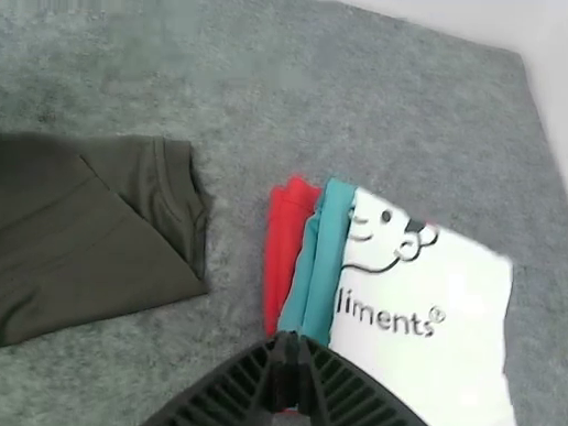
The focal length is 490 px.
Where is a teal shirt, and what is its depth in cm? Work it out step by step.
Position in the image: (308, 313)
Edge pixels: (299, 256), (341, 263)
Apparent size = √((341 − 299)² + (263 − 256)²) = 43 px
Actual size ≈ 3.2 cm
Depth = focal length × actual size / apparent size = 490 × 3.2 / 43 = 36.5 cm
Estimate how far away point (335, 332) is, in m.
0.326
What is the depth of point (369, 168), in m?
0.452
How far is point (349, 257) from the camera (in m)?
0.352
